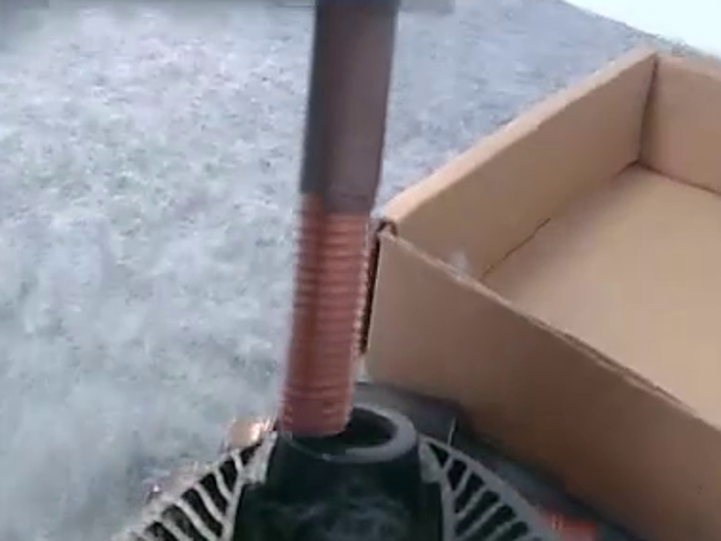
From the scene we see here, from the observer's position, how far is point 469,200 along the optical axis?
0.216 m

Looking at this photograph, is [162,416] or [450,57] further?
[450,57]

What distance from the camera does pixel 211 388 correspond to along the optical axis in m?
0.215

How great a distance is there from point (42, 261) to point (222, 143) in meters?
0.079

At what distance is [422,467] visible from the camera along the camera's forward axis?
0.117 meters

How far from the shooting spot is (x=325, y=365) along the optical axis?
0.112m

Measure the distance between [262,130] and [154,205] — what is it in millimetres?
57

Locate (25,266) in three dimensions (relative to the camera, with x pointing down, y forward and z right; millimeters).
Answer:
(-1, 249, -96)

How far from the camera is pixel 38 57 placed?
1.123 ft

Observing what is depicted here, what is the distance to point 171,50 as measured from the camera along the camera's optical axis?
355 millimetres

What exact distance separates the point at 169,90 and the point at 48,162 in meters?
0.060

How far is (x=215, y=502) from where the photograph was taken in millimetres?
112

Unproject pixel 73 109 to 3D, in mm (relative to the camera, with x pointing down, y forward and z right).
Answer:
(-59, 315, -105)

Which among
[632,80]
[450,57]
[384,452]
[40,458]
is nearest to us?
[384,452]

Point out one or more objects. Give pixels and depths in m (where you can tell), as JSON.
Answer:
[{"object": "cardboard box", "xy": [573, 393]}, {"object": "copper bolt", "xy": [323, 298], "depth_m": 0.109}]

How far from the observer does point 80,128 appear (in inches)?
12.03

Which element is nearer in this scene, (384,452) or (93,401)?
(384,452)

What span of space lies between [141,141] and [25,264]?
2.74 inches
